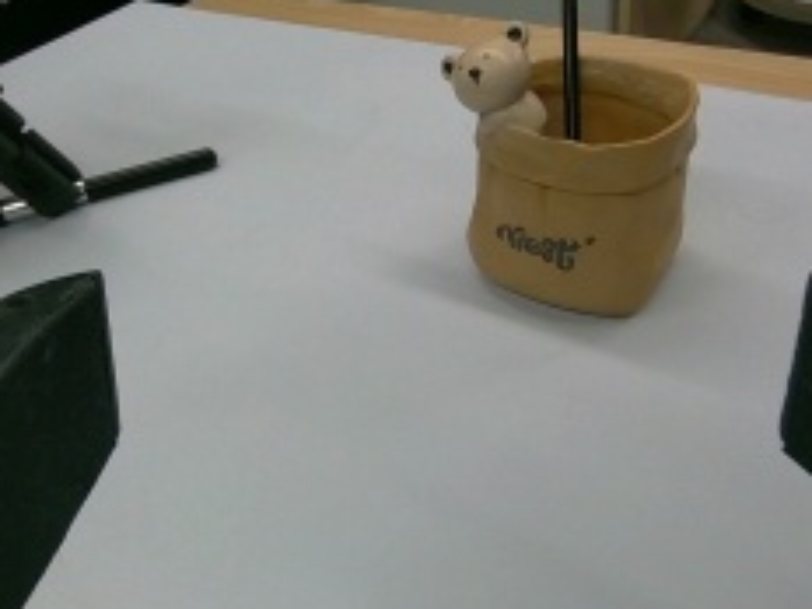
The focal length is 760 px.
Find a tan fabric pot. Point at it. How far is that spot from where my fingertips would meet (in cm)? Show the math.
Where the fingertips would meet: pixel (439, 298), depth ≈ 11.2 cm
Tan fabric pot: pixel (579, 201), depth ≈ 26.0 cm
Ahead = object depth − fingertip depth = 26.0 − 11.2 = 14.8 cm
Right of the fingertips ≈ 5.9 cm
Down from the fingertips ≈ -2.5 cm
Distance = √(ahead² + right² + down²) = √(14.8² + 5.9² + (-2.5)²) = 16.1 cm
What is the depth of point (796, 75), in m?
0.455
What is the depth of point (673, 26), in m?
1.766
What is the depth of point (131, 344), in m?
0.319
